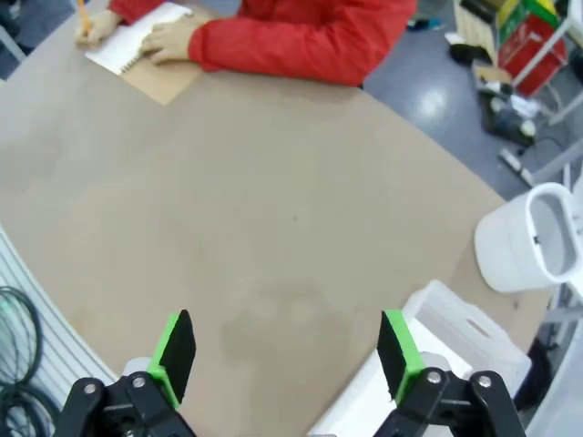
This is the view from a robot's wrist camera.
Is the spot at pixel (x=455, y=85) less than 250 cm out from the lens? Answer yes or no.
Answer:
Yes
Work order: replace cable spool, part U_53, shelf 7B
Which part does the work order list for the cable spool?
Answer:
U_53
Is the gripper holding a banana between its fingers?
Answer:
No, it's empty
Is it the round white bin @ (x=524, y=238) or the spot at pixel (x=56, y=357) that's closer to the camera?
Answer:
The round white bin @ (x=524, y=238)
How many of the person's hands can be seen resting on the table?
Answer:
Two hands
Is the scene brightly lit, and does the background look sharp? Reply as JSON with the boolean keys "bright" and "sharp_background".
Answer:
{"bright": true, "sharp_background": false}
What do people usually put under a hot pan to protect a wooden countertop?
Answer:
A trivet
